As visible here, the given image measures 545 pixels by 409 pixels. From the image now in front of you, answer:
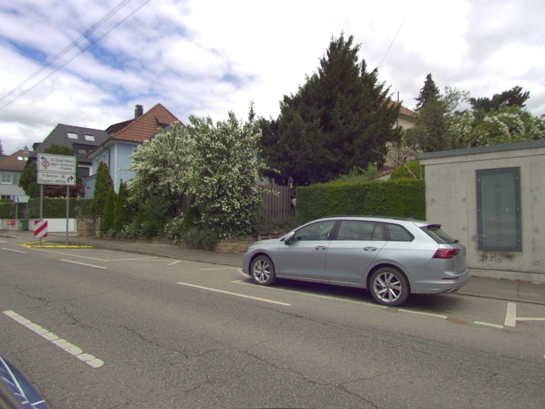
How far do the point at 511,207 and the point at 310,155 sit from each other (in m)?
7.80

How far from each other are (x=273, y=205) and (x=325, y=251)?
29.7 feet

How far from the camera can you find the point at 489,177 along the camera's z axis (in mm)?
7830

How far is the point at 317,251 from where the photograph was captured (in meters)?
6.28

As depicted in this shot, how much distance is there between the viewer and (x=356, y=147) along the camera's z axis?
1464 cm

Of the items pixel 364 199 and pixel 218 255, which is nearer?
pixel 364 199

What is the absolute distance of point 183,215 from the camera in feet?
51.0

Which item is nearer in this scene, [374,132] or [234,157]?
[234,157]

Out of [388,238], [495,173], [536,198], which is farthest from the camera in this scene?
[495,173]

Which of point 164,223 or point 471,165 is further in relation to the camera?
point 164,223

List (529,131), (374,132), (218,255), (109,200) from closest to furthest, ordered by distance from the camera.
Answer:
(218,255), (374,132), (109,200), (529,131)

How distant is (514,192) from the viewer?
757cm

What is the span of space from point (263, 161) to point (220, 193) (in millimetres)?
3398

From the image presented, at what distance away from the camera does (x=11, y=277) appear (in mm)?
7903

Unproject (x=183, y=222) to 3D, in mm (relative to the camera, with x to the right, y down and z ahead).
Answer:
(-3893, 757, 14898)

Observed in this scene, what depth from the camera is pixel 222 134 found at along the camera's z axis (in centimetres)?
1282

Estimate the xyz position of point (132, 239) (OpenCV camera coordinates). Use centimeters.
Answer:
(-687, 167, 1687)

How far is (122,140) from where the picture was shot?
2960cm

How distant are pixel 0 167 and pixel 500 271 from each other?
62.0m

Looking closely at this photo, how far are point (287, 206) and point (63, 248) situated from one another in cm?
1025

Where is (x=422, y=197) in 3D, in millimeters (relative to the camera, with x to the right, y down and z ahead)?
(3860, -185, 8639)

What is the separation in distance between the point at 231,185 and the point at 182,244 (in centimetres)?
417

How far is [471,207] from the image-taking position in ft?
26.1
